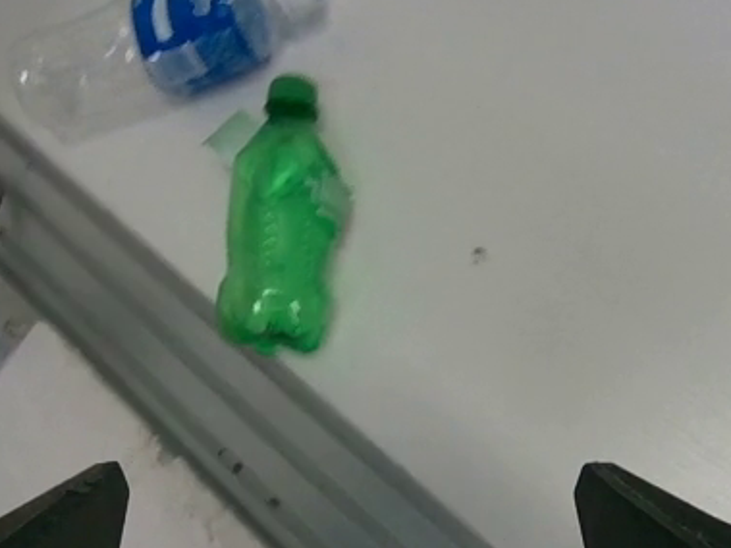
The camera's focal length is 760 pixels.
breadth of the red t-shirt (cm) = not in frame
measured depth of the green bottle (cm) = 40.2
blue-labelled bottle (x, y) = column 166, row 31
